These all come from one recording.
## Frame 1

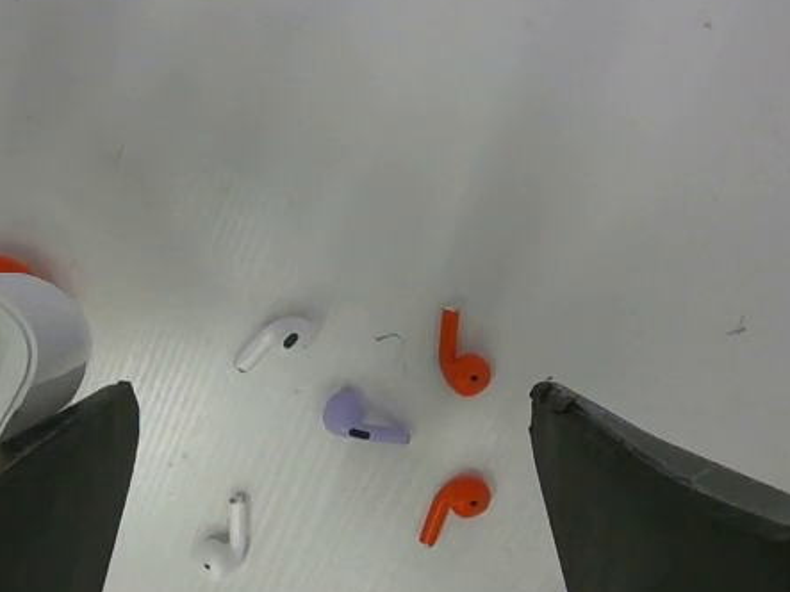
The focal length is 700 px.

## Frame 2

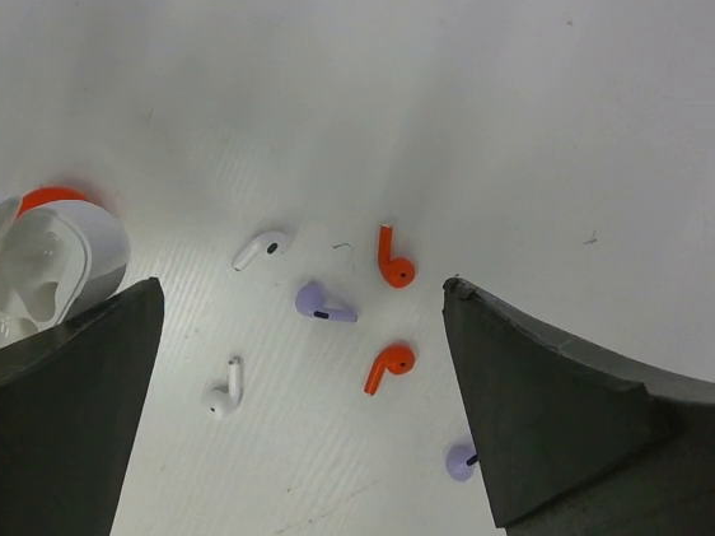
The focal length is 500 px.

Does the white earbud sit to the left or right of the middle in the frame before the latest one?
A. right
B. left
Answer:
B
